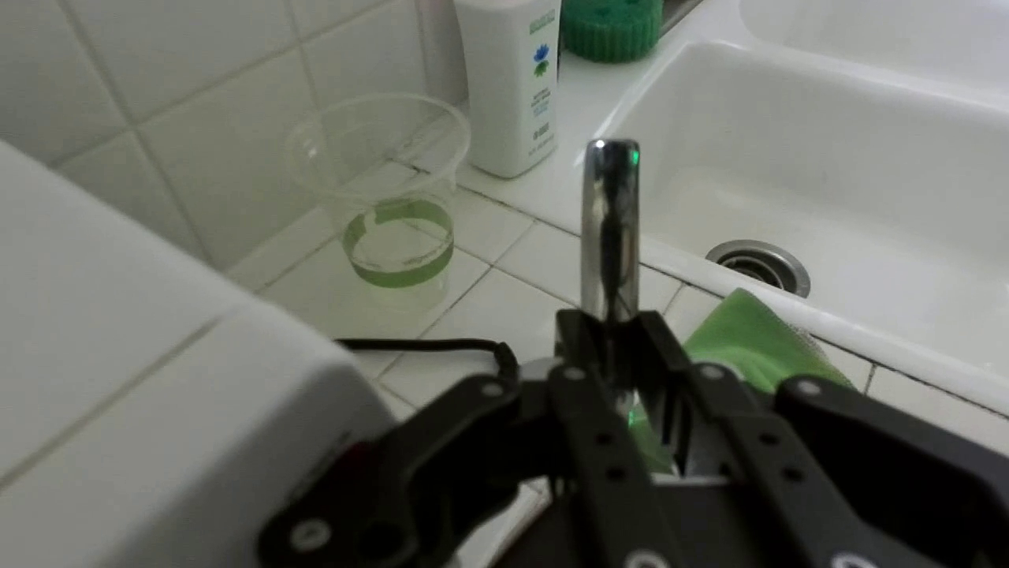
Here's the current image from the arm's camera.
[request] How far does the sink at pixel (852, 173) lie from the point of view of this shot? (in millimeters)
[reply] The camera sees the sink at pixel (852, 173) at a depth of 657 mm.
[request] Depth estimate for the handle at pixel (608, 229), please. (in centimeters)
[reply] Looking through the camera, the handle at pixel (608, 229) is about 16.3 cm away.
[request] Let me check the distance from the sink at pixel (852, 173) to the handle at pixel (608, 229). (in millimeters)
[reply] Measured point to point, the sink at pixel (852, 173) and the handle at pixel (608, 229) are 624 mm apart.
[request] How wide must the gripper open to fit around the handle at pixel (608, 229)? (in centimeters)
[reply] To fit around the handle at pixel (608, 229), the fingers should spread 1.6 cm.
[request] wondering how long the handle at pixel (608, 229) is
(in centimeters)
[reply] The estimated length of the handle at pixel (608, 229) is 5.2 cm.
